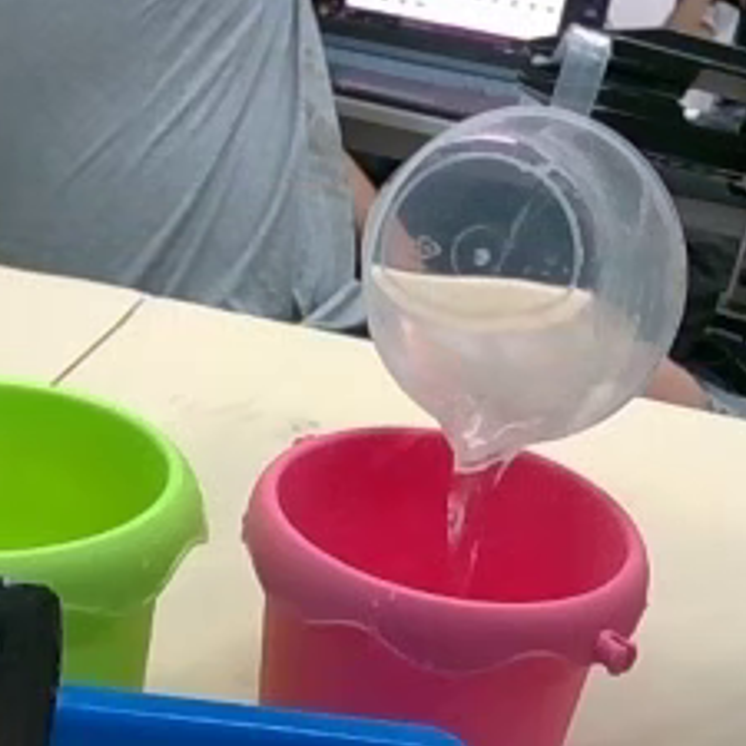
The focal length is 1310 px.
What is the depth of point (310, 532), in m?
0.38
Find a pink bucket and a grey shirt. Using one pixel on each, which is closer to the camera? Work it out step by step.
Pink bucket: pixel (376, 628), depth ~ 31.6 cm
Grey shirt: pixel (124, 107), depth ~ 105.1 cm
Comparison: 31.6 < 105.1
Answer: pink bucket
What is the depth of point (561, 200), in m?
0.32
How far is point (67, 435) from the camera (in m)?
0.38
